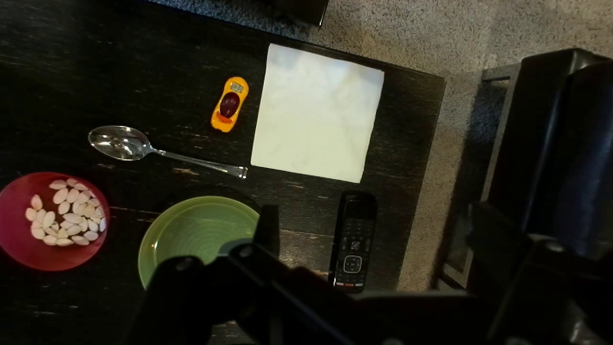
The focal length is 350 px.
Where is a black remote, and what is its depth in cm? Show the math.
Pixel: (355, 240)
Endpoints: (333, 238), (371, 244)
Apparent size = sqrt((371 - 333)**2 + (244 - 238)**2) = 38 px
Actual size ~ 5.9 cm
Distance = focal length * actual size / apparent size = 350 * 5.9 / 38 = 54.3 cm
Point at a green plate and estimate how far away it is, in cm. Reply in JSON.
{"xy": [201, 225], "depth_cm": 49.6}
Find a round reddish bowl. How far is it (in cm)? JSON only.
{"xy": [14, 221], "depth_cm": 43.9}
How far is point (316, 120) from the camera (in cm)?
49.7
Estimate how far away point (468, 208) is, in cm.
102.6
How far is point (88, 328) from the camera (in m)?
0.498
